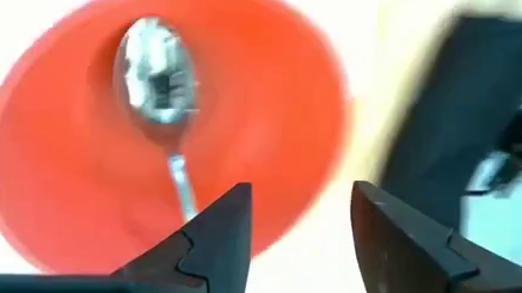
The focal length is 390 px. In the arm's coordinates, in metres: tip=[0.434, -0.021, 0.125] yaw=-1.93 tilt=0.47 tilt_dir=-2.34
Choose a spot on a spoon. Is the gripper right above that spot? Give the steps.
Spoon: at (158, 80)
Going straight down, the gripper lands at: (200, 76)
Gap right in the image ~ -0.021 m
Gap up in the image ~ 0.004 m
Image right, in the arm's axes = (cos(yaw), sin(yaw)) = (cos(-1.93), sin(-1.93)) = (-0.352, -0.936)
Image up, in the arm's axes = (-sin(yaw), cos(yaw)) = (0.936, -0.352)
Move = gap right * image right + gap up * image up = -0.021 * (-0.352, -0.936) + 0.004 * (0.936, -0.352) = (0.011, 0.018) m
New position = tip + move = (0.434, -0.021) + (0.011, 0.018) = (0.445, -0.003) m
Length of the move = sqrt(0.011**2 + 0.018**2) = 0.021 m
Lined up (within 0.02 m)? 0.021 >= 0.02, so no
